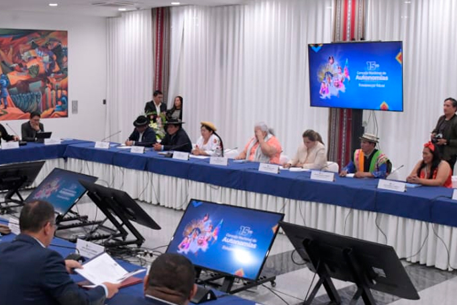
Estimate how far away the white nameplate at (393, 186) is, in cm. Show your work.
Opposite edges: (377, 183), (405, 187)
Real size ≈ 24.5 cm
Size in pixels = √((405 - 377)² + (187 - 183)²) = 28 px
Focal length ≈ 700 px
Depth = focal length × real size / size in pixels = 700 × 24.5 / 28 = 612.5 cm
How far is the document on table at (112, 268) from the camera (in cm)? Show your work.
Opposite edges: (75, 270), (144, 270)
Real size ≈ 35.3 cm
Size in pixels = 144 - 75 = 69 px
Depth = focal length × real size / size in pixels = 700 × 35.3 / 69 = 358.1 cm
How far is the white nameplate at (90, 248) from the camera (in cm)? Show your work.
Opposite edges: (76, 242), (104, 251)
Real size ≈ 17.2 cm
Size in pixels = √((104 - 76)² + (251 - 242)²) = 29 px
Depth = focal length × real size / size in pixels = 700 × 17.2 / 29 = 415.2 cm
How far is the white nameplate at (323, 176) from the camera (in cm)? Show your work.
Opposite edges: (310, 175), (334, 177)
Real size ≈ 22.9 cm
Size in pixels = √((334 - 310)² + (177 - 175)²) = 24 px
Depth = focal length × real size / size in pixels = 700 × 22.9 / 24 = 667.9 cm
